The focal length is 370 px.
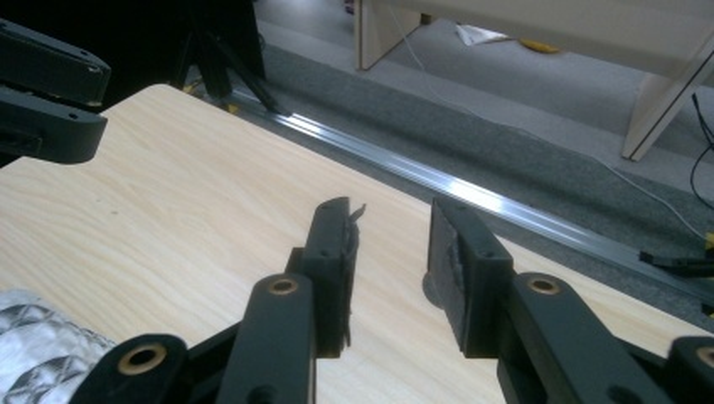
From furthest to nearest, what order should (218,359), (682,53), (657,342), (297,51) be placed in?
(297,51)
(682,53)
(657,342)
(218,359)

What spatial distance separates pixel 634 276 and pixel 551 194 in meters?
0.336

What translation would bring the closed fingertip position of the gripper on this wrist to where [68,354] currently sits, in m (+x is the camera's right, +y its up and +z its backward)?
(-0.118, -0.051, -0.025)

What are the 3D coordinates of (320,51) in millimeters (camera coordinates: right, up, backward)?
(-177, 750, -1819)

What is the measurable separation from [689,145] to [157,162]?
1.752 metres

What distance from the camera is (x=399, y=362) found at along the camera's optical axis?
12.33 inches

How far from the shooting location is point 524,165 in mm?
1316

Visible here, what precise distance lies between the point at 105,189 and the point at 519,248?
1.593 ft

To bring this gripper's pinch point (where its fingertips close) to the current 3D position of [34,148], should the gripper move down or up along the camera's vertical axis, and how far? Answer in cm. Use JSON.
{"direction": "up", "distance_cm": 2.6}

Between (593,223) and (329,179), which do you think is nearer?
(329,179)

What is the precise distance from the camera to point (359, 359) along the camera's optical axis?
315 millimetres

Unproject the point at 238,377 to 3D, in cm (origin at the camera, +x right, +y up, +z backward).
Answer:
(-1.5, -2.3, -4.8)

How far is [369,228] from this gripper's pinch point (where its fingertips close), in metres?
0.291

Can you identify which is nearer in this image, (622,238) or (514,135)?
(622,238)

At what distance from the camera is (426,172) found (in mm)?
1283

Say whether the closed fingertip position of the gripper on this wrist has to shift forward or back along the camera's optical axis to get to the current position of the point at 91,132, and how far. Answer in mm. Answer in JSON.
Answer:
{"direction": "forward", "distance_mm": 29}

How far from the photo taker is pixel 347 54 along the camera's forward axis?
5.903 feet

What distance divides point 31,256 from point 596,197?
1422mm

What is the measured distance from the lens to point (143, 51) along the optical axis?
50.49 inches

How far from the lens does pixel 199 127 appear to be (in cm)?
51.7

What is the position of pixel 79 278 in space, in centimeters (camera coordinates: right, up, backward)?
(-28.1, -7.8, -37.0)

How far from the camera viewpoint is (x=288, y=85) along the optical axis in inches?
64.86

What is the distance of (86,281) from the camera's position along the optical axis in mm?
368

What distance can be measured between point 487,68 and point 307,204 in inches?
62.18

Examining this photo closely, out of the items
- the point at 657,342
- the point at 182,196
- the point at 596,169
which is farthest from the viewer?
the point at 596,169

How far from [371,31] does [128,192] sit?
4.600 feet
